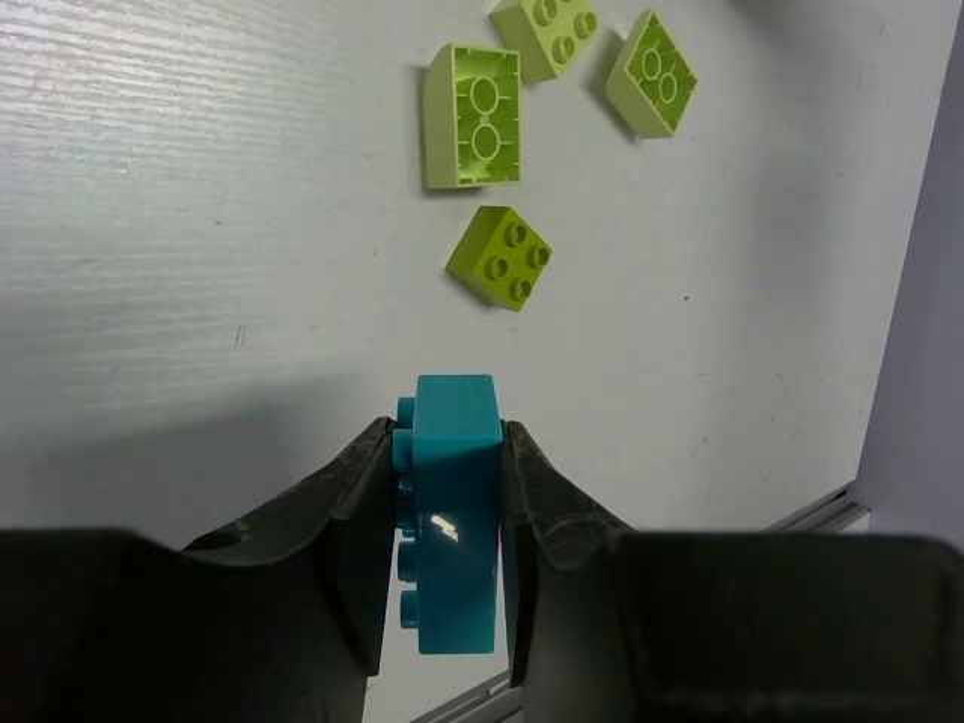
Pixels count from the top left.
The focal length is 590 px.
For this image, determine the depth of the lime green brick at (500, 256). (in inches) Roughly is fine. 9
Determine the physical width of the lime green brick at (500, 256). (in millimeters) 35
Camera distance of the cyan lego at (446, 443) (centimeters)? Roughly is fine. 12
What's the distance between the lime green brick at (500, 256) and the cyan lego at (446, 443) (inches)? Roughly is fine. 5
